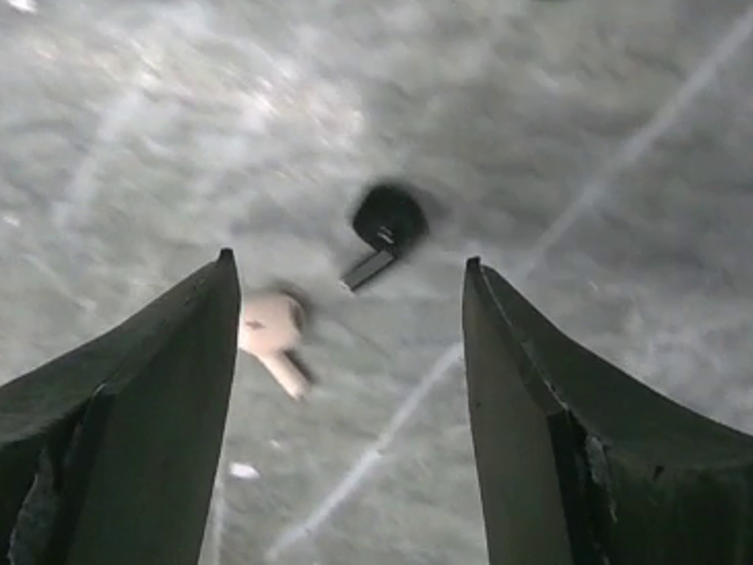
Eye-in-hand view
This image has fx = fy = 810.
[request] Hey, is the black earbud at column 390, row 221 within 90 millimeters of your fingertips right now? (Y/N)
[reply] Y
